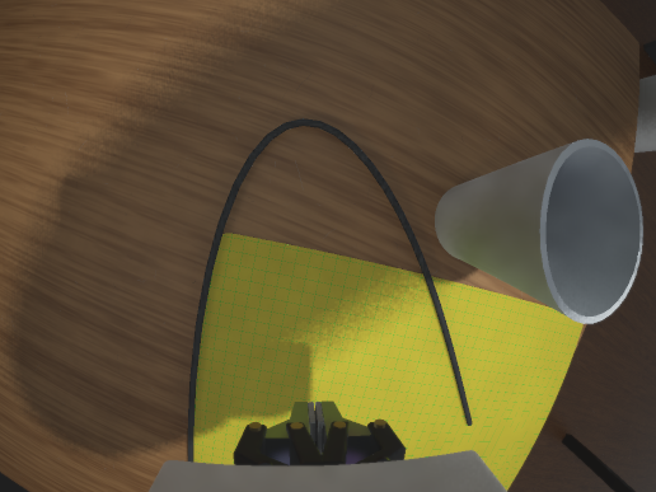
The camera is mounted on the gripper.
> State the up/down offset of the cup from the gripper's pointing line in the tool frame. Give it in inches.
up 3.5
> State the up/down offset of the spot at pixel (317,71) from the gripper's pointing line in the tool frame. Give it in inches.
up 7.3
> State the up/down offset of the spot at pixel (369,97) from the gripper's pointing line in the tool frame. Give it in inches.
up 6.7
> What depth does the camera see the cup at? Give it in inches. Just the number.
5.4
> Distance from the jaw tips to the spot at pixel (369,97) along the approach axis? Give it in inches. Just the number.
2.9
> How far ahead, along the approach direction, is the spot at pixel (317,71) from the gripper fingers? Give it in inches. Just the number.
2.8
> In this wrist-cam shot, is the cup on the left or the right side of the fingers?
right
